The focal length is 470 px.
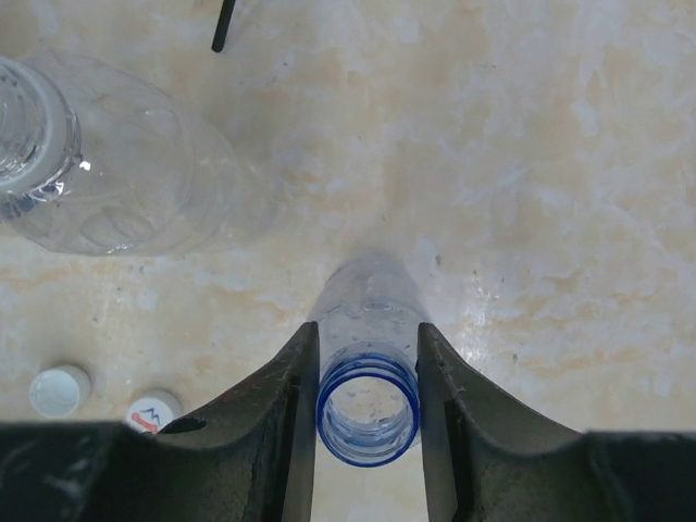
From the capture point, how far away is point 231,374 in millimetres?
316

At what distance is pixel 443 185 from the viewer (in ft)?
0.995

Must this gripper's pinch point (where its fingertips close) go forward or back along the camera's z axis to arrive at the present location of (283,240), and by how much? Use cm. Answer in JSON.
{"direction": "forward", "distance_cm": 16.1}

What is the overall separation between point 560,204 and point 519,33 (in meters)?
0.115

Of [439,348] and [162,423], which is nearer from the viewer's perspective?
[439,348]

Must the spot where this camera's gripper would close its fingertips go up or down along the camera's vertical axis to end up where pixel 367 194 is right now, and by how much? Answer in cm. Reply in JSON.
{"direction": "up", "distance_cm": 6.5}

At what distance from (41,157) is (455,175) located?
23.6 cm

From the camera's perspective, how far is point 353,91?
0.993 ft

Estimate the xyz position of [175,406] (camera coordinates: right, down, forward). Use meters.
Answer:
(-0.112, 0.095, 0.314)

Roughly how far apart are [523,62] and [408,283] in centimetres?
16.2

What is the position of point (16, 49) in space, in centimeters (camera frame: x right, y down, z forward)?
(-20.7, -13.3, 31.0)

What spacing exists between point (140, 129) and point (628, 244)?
29.5 centimetres

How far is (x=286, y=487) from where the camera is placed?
79 millimetres

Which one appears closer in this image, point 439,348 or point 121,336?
point 439,348

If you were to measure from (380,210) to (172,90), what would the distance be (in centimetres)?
15.3

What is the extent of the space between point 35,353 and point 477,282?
0.294 meters

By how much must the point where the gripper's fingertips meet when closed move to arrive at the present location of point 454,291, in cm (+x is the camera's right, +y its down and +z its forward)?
(6.3, -0.1, 15.8)

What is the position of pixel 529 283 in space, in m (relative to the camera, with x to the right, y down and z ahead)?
(0.121, 0.015, 0.304)

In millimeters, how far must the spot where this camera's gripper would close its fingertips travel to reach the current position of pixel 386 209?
167

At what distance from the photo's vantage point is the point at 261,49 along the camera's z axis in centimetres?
30.4

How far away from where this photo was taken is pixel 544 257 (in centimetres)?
30.3

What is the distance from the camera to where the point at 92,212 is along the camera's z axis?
0.144m

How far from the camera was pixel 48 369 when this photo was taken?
30.8 cm

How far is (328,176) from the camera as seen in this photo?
1.004 ft

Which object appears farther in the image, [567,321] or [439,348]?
[567,321]
